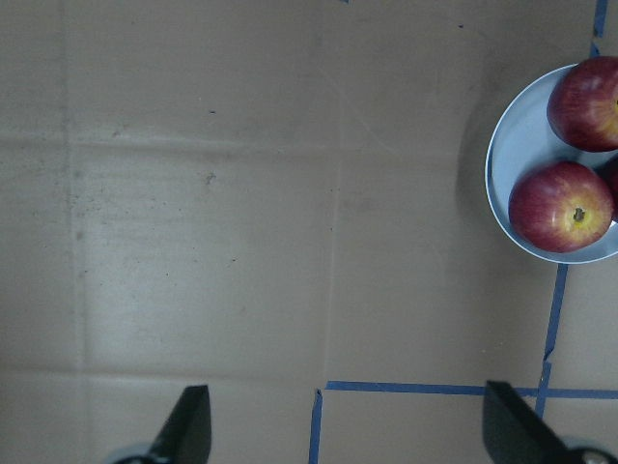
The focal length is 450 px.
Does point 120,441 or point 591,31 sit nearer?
point 591,31

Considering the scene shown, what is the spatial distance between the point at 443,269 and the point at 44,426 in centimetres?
44.3

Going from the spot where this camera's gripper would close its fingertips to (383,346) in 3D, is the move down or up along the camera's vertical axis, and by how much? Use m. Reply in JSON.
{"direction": "down", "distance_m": 0.060}

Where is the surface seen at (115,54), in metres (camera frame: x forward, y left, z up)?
(0.400, 0.179, 0.156)

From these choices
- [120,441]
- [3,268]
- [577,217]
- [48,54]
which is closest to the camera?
[577,217]

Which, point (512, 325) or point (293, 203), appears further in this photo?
point (512, 325)

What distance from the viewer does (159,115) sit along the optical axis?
41.0 cm

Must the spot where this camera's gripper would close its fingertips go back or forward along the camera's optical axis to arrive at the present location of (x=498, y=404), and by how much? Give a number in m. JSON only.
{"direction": "back", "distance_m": 0.027}

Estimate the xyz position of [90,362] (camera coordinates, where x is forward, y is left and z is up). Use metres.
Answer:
(0.452, 0.228, -0.135)

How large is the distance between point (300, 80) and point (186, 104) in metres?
0.11

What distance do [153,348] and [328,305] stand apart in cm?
18.3

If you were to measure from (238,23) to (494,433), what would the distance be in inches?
14.94

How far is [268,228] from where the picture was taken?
43.2 cm

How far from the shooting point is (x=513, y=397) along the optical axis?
13.1 centimetres

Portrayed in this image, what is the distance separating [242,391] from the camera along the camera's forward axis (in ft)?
1.51

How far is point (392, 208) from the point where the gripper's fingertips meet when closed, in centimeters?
29.0

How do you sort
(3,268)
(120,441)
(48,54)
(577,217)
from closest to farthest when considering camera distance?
(577,217) < (48,54) < (3,268) < (120,441)

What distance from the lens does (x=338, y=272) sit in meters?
0.44

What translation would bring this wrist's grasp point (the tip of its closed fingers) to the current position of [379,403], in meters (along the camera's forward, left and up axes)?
(0.309, -0.056, -0.123)

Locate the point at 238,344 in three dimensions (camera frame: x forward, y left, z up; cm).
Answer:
(45.2, 7.7, -11.7)

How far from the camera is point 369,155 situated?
422mm

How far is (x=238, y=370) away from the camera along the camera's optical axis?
45.7 centimetres

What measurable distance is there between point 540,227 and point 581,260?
86 mm

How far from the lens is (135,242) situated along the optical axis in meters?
0.43

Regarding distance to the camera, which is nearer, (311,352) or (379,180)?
(379,180)

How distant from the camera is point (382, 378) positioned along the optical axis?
0.46 metres

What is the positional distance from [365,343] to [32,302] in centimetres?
33.4
